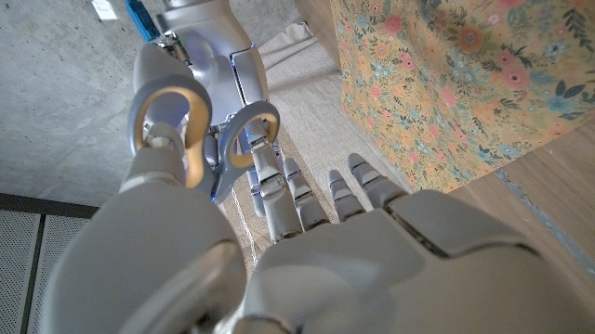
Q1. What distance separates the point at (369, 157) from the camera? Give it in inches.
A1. 23.4 in

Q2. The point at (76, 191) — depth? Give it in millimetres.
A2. 1124 mm

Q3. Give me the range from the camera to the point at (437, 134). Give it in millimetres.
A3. 337 mm

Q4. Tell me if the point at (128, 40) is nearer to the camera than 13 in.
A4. No

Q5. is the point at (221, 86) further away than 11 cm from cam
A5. Yes

